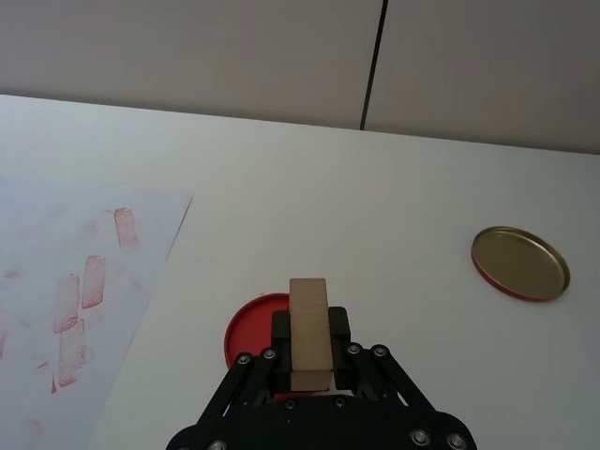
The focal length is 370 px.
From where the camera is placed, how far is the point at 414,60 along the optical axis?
333 millimetres

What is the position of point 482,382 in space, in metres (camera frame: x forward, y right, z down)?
(0.214, 0.107, 0.092)

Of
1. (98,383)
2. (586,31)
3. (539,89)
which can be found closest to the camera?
(98,383)

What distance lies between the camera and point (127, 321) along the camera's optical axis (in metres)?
0.230

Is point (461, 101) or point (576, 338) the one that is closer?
point (576, 338)

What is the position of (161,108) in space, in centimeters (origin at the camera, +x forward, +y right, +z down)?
(39.6, -14.7, -12.6)

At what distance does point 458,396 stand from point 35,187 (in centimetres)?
35.2

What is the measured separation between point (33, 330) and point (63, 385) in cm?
4.5

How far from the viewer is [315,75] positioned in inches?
13.89

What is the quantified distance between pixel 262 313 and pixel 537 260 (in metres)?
0.209

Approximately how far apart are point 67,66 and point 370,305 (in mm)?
377

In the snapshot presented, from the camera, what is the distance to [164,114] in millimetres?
384

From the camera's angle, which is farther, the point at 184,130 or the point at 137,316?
the point at 184,130

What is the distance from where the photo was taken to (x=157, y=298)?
24.3 cm

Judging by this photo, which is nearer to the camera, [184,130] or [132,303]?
[132,303]

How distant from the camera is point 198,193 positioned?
312 mm

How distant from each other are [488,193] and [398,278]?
13.7 cm

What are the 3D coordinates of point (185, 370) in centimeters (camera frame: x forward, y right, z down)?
(21.1, -6.5, 8.4)

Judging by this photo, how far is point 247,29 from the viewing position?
1.080ft

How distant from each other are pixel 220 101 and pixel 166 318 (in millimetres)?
240

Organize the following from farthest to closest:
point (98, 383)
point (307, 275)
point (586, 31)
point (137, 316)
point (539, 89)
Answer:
point (539, 89), point (586, 31), point (307, 275), point (137, 316), point (98, 383)

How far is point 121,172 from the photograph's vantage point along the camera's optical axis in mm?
325

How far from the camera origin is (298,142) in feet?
1.195
